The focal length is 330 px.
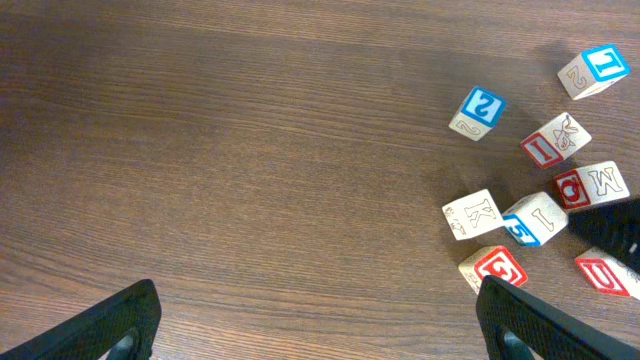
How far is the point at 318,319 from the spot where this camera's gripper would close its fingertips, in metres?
0.188

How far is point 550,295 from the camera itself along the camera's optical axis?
261 millimetres

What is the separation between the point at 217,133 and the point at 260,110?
47mm

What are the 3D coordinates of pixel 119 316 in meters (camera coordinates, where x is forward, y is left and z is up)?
(0.077, 0.048, -0.032)

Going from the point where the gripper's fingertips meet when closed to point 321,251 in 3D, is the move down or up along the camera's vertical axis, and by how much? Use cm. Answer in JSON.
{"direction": "down", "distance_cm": 2.7}

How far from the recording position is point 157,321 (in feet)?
0.314

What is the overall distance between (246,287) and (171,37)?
271 mm

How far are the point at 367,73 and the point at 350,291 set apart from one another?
206mm

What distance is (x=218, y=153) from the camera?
30.7 cm

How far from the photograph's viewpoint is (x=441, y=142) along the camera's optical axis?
299 millimetres

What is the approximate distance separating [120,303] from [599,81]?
0.363 m

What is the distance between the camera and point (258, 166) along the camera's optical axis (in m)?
0.302

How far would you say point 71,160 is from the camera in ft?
1.025

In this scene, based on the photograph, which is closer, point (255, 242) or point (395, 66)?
point (255, 242)

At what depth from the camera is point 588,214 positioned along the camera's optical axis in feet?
0.698

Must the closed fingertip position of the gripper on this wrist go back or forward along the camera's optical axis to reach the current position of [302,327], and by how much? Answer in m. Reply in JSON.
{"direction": "forward", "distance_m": 0.169}

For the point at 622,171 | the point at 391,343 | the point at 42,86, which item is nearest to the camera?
the point at 391,343

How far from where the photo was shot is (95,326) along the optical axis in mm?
69

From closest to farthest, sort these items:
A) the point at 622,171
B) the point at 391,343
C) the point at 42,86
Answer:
the point at 391,343 → the point at 622,171 → the point at 42,86

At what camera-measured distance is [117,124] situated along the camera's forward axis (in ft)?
1.051

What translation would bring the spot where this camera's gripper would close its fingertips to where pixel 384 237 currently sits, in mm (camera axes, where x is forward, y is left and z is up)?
(184, -56, -15)

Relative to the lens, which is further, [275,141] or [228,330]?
[275,141]

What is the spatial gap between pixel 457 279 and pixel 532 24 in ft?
0.879

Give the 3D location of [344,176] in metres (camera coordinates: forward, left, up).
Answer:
(0.295, -0.021, 0.004)

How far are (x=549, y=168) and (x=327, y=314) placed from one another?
234mm

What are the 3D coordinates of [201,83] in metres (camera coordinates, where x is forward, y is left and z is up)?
(0.327, 0.121, 0.099)
